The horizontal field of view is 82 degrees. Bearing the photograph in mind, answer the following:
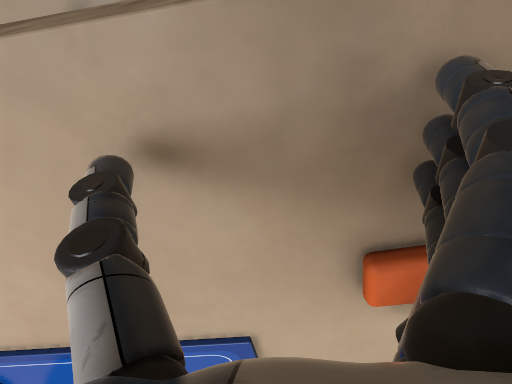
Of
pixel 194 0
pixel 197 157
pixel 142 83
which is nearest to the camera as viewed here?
pixel 194 0

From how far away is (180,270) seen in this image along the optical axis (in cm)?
23.6

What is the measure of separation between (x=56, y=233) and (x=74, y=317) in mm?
166

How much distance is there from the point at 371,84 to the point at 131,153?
13.0 centimetres

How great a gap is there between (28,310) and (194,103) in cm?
27.6

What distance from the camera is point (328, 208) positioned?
191 millimetres

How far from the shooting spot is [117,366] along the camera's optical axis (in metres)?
0.061

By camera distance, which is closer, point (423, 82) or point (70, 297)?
point (70, 297)

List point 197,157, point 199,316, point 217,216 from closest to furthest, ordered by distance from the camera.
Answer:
point 197,157, point 217,216, point 199,316

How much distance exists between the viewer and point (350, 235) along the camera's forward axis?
207 mm

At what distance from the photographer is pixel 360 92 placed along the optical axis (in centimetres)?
14.2

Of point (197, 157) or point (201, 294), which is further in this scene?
point (201, 294)

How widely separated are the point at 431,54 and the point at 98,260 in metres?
0.153

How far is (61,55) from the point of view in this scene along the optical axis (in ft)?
0.434

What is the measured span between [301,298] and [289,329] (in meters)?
0.059

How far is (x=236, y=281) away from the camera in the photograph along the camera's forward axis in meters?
0.245

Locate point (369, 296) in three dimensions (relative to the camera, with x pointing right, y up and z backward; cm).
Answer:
(8.6, -7.9, -22.6)

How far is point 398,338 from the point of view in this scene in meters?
0.234

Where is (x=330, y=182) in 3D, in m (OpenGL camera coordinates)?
(0.045, 0.006, -0.177)

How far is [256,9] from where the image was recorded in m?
0.120

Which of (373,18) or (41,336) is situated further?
(41,336)

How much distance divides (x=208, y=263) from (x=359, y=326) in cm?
17.2

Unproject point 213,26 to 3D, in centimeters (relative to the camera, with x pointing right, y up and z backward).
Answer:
(-1.8, 6.9, -12.4)
